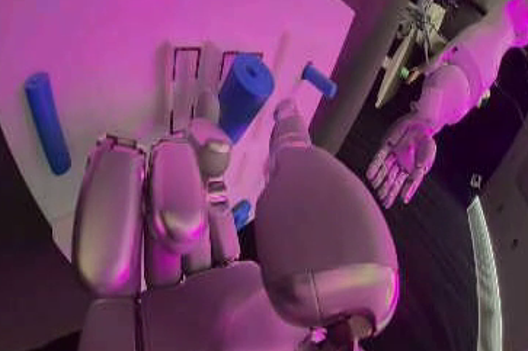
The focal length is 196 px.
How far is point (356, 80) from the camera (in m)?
0.374
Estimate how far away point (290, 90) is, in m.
0.215
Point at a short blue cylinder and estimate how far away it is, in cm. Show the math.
Position in the image: (243, 90)
Endpoints: (222, 85), (262, 105)
Size in the image = sqrt((262 - 222)**2 + (105 - 85)**2) = 45 px
Real size ~ 2.9 cm
Depth = focal length * real size / size in the image = 196 * 2.9 / 45 = 12.6 cm
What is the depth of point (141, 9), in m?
0.085
